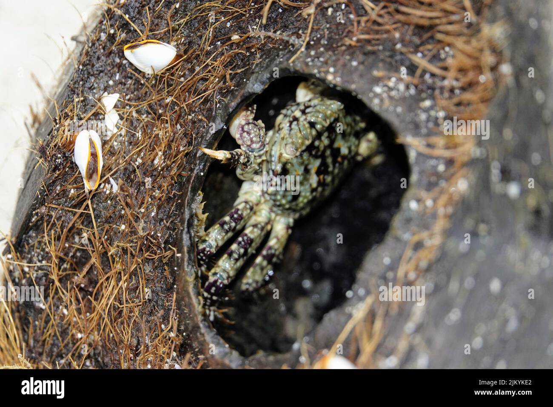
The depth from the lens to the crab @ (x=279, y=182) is 10.8cm.
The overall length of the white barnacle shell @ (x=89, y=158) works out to 1.0cm.
